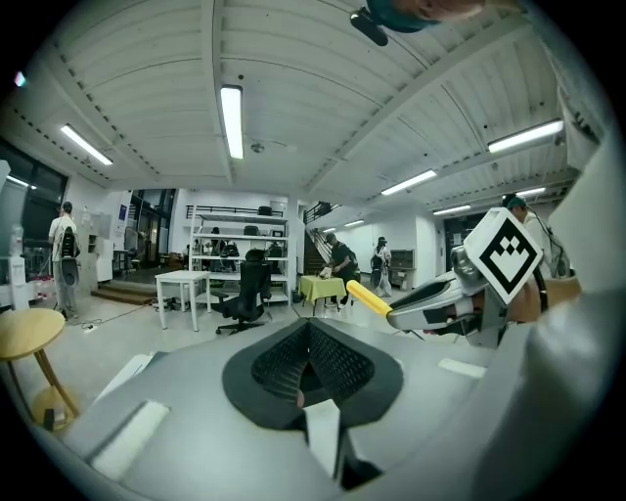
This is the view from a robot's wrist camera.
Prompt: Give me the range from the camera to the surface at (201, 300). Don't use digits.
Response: Two hundred thirty-eight centimetres

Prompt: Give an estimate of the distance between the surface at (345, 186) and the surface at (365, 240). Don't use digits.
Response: Two hundred eighty-seven centimetres

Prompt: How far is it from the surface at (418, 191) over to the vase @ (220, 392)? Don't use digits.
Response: Not in the image

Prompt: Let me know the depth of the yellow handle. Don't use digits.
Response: Twenty centimetres

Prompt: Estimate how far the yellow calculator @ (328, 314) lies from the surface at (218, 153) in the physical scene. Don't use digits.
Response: Not in frame

